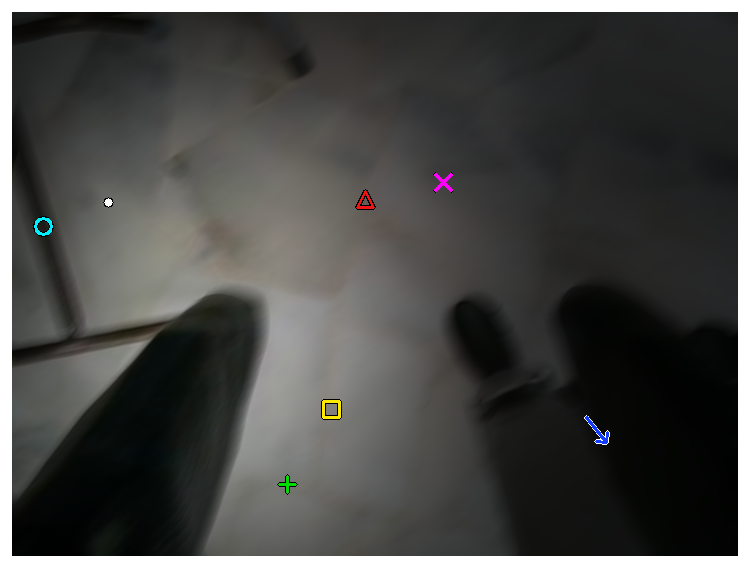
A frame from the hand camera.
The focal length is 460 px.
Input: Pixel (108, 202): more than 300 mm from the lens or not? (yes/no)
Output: yes
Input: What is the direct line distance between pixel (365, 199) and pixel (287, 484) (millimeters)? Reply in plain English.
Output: Roughly 426 mm in a straight line.
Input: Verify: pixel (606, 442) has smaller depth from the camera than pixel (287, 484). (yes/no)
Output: yes
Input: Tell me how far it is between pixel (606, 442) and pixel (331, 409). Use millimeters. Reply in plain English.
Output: Roughly 608 mm.
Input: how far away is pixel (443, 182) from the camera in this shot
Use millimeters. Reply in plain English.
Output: The camera is 649 mm from pixel (443, 182).
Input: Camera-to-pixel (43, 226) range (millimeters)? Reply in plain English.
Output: I'd estimate 588 mm.
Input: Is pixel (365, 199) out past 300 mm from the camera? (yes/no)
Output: yes
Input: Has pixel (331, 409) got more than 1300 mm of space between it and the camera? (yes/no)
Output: no
